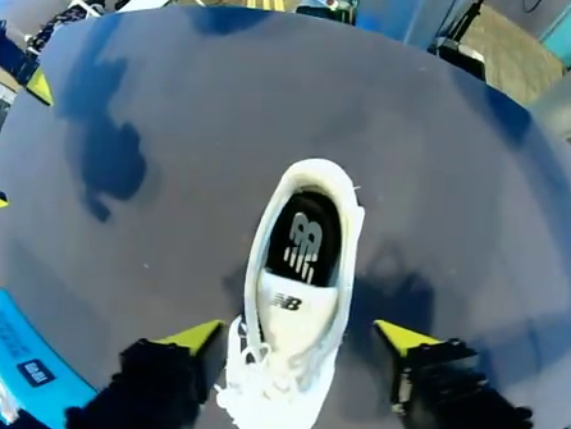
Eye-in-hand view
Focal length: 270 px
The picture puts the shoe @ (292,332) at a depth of 178 mm.
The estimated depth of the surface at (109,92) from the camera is 339 mm.
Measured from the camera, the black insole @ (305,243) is 235 mm away.
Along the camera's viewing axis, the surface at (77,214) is 315 mm out.
